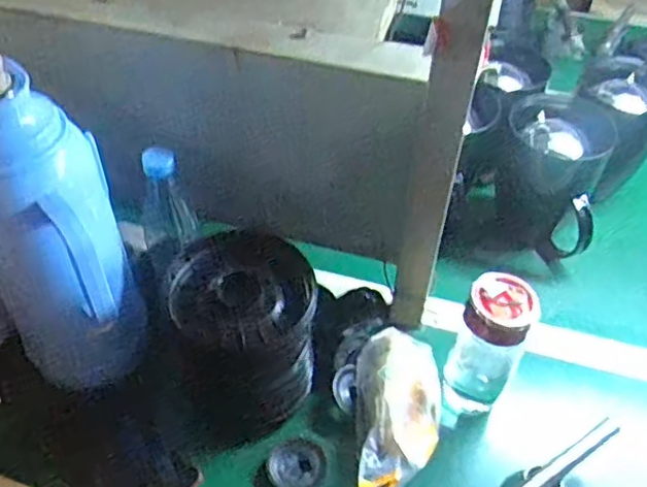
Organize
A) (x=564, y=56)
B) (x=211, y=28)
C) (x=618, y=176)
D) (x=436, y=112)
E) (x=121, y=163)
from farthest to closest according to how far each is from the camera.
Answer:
(x=564, y=56)
(x=618, y=176)
(x=121, y=163)
(x=211, y=28)
(x=436, y=112)

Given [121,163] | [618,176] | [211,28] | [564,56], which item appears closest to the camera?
[211,28]

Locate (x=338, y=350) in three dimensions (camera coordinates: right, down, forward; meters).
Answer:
(0.017, 0.122, 0.742)

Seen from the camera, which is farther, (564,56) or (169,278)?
(564,56)

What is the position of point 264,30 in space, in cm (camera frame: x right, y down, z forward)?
(-6.0, -21.4, 65.3)

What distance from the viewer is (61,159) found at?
0.566 m

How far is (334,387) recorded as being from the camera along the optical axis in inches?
28.05

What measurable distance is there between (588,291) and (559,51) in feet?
1.449

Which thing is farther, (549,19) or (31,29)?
(549,19)

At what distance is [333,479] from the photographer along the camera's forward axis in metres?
0.664

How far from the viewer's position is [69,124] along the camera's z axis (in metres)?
0.577

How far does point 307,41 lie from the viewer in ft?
2.095

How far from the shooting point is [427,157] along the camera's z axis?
0.626 m

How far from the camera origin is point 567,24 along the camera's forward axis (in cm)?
122.4

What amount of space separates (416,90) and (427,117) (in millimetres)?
28

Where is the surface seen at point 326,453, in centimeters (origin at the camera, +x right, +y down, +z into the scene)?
(0.3, 22.0, 67.9)

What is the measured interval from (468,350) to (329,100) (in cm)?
31.1

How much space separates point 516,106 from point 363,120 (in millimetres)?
272

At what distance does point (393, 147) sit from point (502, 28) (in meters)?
0.568

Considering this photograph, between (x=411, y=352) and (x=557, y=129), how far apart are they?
0.345 meters

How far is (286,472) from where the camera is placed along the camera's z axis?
26.15 inches

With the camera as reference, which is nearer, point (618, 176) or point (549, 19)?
point (618, 176)

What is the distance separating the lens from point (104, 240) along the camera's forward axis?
64.1 cm
